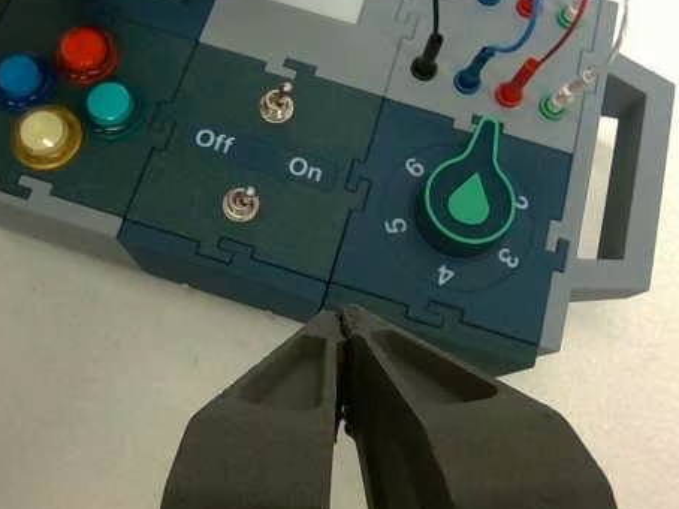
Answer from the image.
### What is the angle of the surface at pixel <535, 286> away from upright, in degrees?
89°

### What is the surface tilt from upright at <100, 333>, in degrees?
90°

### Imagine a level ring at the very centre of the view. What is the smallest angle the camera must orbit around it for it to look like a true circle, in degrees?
15°

